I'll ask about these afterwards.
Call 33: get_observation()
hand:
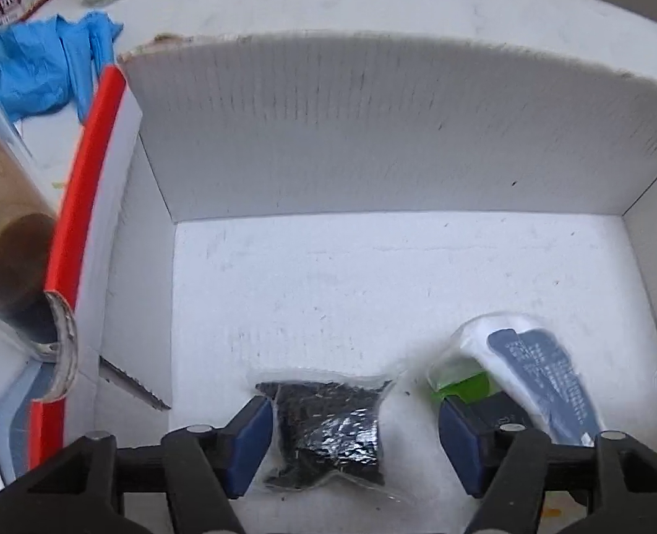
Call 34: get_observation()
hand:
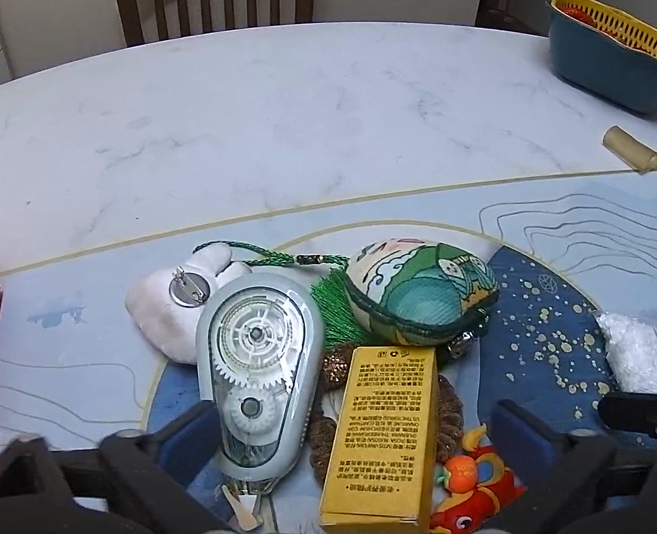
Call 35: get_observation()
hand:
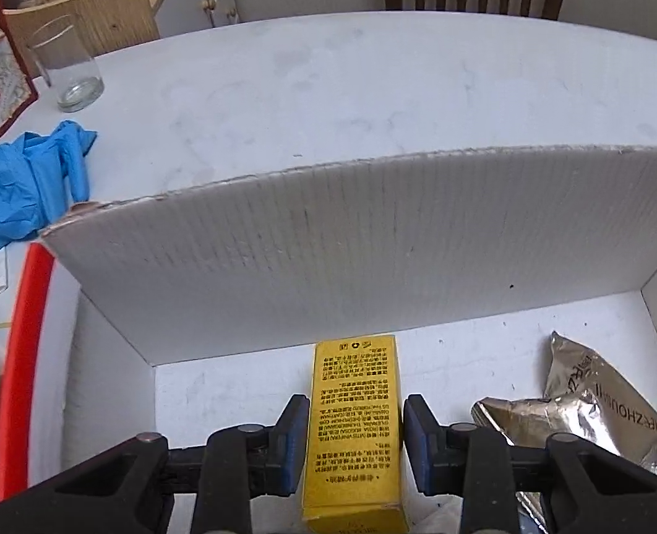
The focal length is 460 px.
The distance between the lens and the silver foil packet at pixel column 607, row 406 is 0.15 m.
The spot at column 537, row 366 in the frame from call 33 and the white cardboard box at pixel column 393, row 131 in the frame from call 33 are 0.12 m apart.
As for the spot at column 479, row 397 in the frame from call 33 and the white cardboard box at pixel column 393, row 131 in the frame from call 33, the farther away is the white cardboard box at pixel column 393, row 131 in the frame from call 33.
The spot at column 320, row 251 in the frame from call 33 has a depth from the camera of 0.23 m.
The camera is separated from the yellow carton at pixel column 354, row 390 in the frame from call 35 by 0.15 m.
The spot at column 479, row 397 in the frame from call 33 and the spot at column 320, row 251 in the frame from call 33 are 0.11 m apart.
